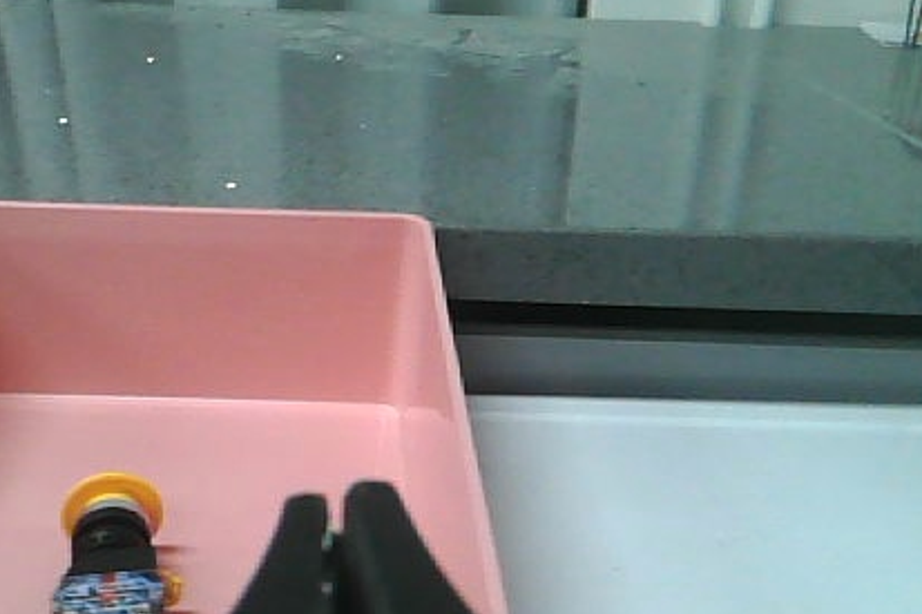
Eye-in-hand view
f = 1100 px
Does dragging the button near (112, 579) leftward take it away from the middle of the image? Answer: yes
A stop to keep the button near (112, 579) from being shoved away by the gripper should go on which side of the button near (112, 579), right or left, in the camera's view? Answer: left
